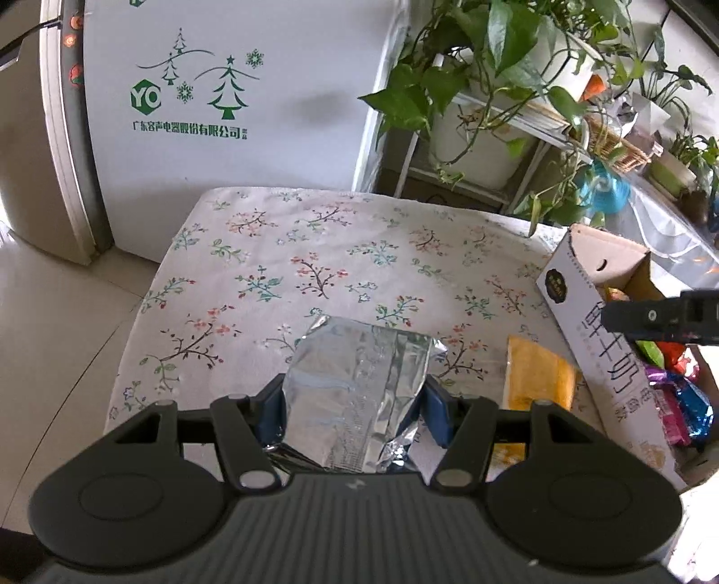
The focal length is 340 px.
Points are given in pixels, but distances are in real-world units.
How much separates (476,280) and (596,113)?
44.4cm

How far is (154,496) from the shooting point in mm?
47

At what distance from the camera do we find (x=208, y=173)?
43.6 cm

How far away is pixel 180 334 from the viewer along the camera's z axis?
0.223 meters

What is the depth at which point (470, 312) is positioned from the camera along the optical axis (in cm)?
29.8

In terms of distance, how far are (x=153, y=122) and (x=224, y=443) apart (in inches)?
20.37

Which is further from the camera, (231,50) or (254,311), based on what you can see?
(231,50)

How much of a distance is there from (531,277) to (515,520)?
37.6 centimetres

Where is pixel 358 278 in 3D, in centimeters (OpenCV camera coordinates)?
(0.2, -2.1, 30.2)

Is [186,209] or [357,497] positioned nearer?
[357,497]

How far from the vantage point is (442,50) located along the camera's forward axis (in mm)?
361

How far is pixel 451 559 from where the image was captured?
0.039 meters

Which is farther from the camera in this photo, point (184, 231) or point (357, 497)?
point (184, 231)

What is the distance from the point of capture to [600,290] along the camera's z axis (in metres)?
0.360

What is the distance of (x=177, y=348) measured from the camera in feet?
0.704

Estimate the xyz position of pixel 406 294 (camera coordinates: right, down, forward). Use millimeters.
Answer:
(45, -7, 299)

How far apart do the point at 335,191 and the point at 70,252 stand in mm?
635
